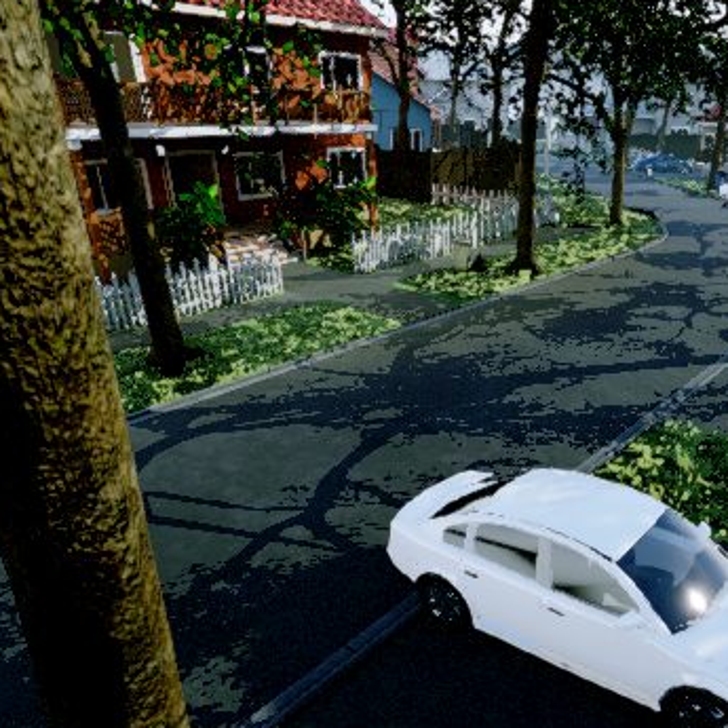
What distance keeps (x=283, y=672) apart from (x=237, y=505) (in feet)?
10.7

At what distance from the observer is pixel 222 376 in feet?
45.8

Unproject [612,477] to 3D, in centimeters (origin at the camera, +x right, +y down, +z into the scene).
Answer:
(367, 165, 942)

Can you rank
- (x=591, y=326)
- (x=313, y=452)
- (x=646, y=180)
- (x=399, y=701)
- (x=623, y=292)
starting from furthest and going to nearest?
1. (x=646, y=180)
2. (x=623, y=292)
3. (x=591, y=326)
4. (x=313, y=452)
5. (x=399, y=701)

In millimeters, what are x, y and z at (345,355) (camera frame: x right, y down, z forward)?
(-329, -123, 15017)

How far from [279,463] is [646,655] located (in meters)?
6.57

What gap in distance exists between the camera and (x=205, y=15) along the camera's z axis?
22471 millimetres

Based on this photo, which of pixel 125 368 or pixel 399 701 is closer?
pixel 399 701

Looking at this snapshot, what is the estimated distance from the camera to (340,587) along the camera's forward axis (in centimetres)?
751

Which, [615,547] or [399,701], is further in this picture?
[399,701]

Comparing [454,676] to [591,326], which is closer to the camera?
[454,676]

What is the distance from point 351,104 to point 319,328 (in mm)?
10891

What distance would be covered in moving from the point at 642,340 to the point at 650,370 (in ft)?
6.56

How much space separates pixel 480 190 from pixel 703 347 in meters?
23.3

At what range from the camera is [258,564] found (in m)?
8.05

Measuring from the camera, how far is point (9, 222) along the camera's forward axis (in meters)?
1.92

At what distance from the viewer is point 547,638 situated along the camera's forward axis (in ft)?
18.7

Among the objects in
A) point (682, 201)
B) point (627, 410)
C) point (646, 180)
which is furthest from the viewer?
point (646, 180)

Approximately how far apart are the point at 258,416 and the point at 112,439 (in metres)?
9.98

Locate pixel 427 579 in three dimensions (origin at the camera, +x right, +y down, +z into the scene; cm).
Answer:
(64, 220, 668)

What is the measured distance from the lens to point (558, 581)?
5.82 metres

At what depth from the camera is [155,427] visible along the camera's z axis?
470 inches

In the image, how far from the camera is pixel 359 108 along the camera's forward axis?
23610 millimetres
